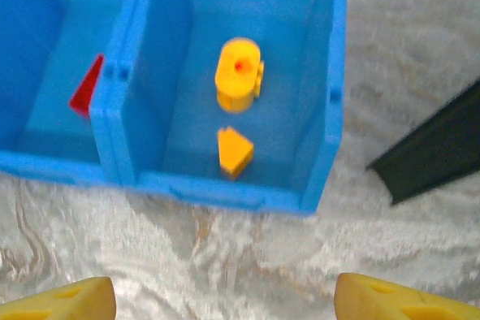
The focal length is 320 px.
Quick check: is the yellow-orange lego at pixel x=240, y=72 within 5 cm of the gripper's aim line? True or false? True.
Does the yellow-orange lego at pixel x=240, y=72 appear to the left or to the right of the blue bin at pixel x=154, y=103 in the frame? Right.
